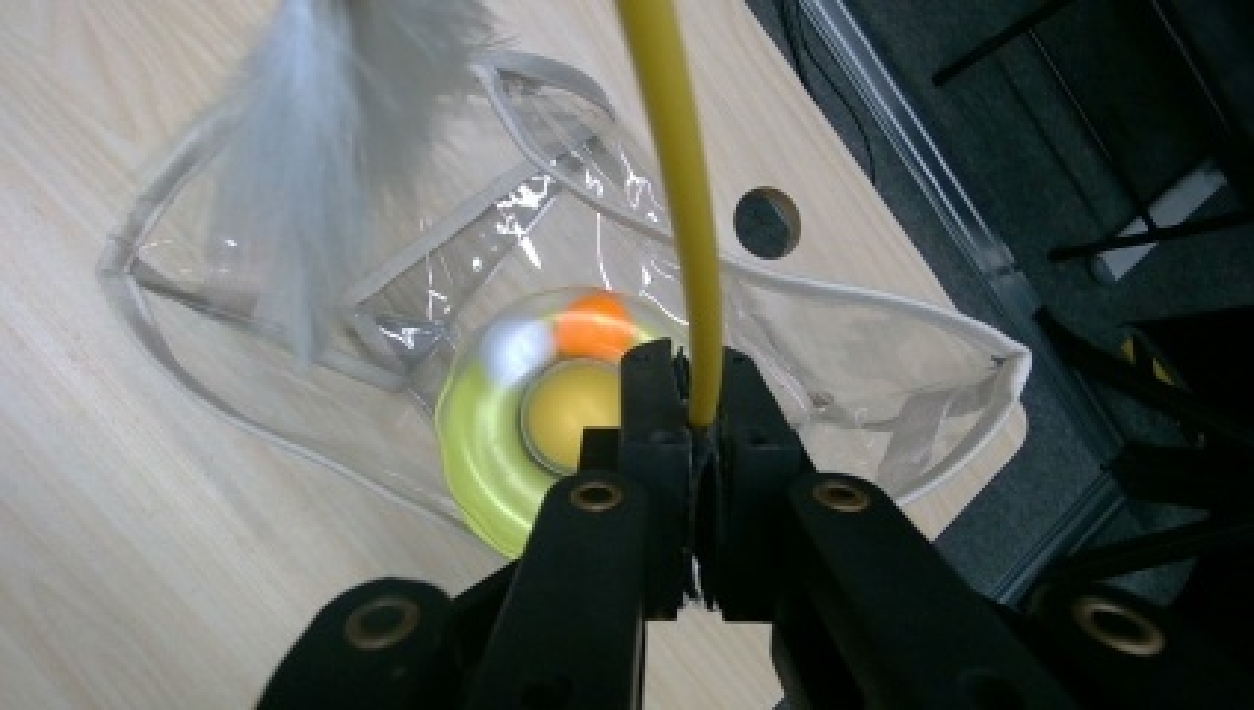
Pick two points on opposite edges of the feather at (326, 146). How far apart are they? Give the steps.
Physical span ≈ 11.0 cm
Edge pixels: (233, 92), (410, 194)
Apparent span = √((410 - 233)² + (194 - 92)²) = 204 px
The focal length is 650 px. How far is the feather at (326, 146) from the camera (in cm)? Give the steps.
Depth = focal length × physical span / apparent span = 650 × 11.0 / 204 = 35.0 cm
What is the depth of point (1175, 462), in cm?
116.8
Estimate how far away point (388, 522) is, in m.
0.367
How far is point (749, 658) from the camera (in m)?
0.414
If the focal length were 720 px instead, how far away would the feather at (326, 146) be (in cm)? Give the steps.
Depth = focal length × physical span / apparent span = 720 × 11.0 / 204 = 38.8 cm
